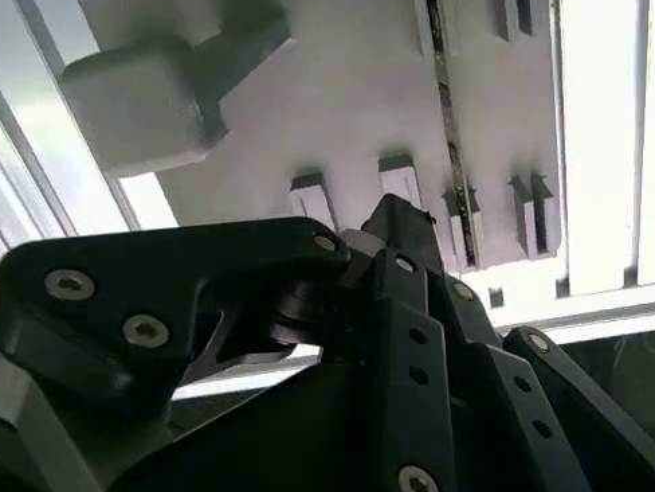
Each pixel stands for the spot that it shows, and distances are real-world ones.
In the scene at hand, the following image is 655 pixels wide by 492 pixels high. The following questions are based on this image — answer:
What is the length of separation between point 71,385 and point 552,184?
0.26 m

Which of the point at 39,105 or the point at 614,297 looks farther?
the point at 614,297

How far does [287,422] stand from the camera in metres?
0.07

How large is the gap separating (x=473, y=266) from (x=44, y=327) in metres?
0.23

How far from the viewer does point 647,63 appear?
0.24m

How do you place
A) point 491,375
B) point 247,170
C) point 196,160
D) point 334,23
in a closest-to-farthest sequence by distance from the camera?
1. point 491,375
2. point 196,160
3. point 334,23
4. point 247,170

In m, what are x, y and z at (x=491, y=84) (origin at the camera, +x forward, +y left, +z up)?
(0.250, -0.079, 0.077)

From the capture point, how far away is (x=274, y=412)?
76mm

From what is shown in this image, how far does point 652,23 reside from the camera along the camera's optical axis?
0.23m

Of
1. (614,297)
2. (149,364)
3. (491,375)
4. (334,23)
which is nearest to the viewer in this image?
(149,364)

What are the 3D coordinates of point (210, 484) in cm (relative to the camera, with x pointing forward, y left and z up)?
(6.2, 1.4, -2.8)

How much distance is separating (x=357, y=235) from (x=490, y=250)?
0.18 m

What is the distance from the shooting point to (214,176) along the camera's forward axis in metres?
0.29

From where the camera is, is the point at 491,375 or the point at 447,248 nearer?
the point at 491,375

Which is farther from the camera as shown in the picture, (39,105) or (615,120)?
(39,105)

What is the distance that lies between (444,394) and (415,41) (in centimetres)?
20.1

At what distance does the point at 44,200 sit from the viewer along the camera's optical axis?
313mm

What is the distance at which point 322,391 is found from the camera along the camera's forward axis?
0.08 meters

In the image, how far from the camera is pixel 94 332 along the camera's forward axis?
0.07 m

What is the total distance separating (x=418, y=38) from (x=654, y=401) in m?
1.47

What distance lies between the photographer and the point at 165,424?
0.08 m

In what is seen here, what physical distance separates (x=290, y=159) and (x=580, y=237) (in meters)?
0.17

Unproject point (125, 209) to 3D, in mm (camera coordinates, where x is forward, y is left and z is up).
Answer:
(311, 114, 21)
